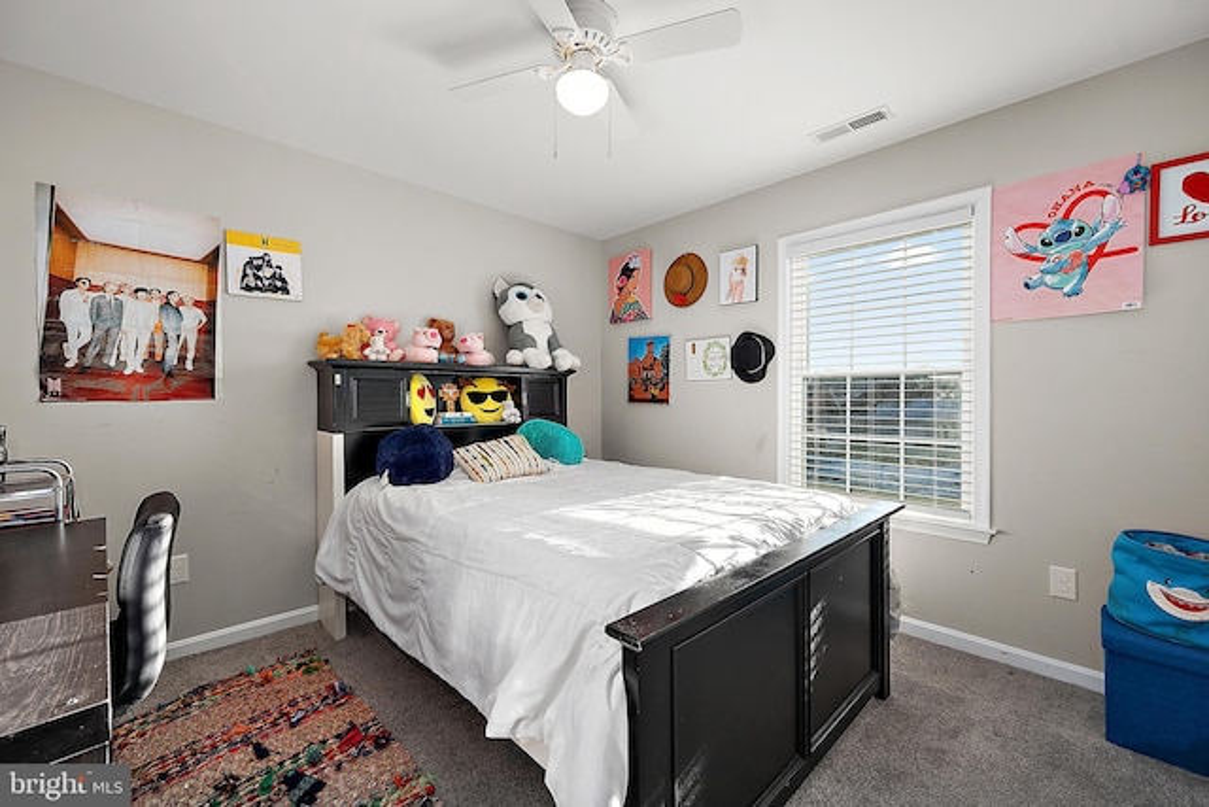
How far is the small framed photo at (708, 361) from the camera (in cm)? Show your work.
Opposite edges: (684, 358), (730, 358)
Physical size ≈ 30.3 cm
Size in the image = 730 - 684 = 46 px
Focal length ≈ 530 px
Depth = focal length * physical size / size in the image = 530 * 30.3 / 46 = 349.1 cm
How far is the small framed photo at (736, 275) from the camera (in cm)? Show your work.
Opposite edges: (738, 248), (738, 304)
Physical size ≈ 35.2 cm
Size in the image = 304 - 248 = 56 px
Depth = focal length * physical size / size in the image = 530 * 35.2 / 56 = 333.1 cm
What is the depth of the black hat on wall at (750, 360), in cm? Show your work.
Opposite edges: (752, 331), (752, 383)
Physical size ≈ 32.0 cm
Size in the image = 383 - 331 = 52 px
Depth = focal length * physical size / size in the image = 530 * 32.0 / 52 = 326.2 cm
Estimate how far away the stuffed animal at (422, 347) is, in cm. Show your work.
Opposite edges: (403, 348), (440, 348)
Physical size ≈ 20.8 cm
Size in the image = 440 - 403 = 37 px
Depth = focal length * physical size / size in the image = 530 * 20.8 / 37 = 297.9 cm
